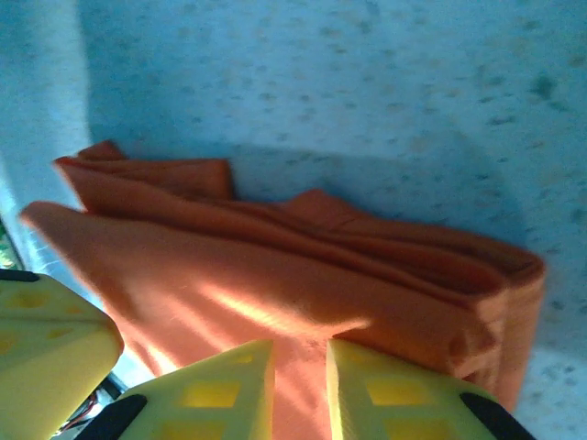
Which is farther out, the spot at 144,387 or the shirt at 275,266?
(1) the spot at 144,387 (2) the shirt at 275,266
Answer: (2) the shirt at 275,266
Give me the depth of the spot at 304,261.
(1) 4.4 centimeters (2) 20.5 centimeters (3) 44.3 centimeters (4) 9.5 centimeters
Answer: (4) 9.5 centimeters
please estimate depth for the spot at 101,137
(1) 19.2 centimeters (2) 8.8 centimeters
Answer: (1) 19.2 centimeters
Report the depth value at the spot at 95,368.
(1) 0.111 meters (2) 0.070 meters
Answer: (1) 0.111 meters
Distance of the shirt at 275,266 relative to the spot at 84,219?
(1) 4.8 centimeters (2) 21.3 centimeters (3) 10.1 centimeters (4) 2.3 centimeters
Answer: (3) 10.1 centimeters
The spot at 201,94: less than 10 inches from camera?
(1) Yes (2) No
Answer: (1) Yes
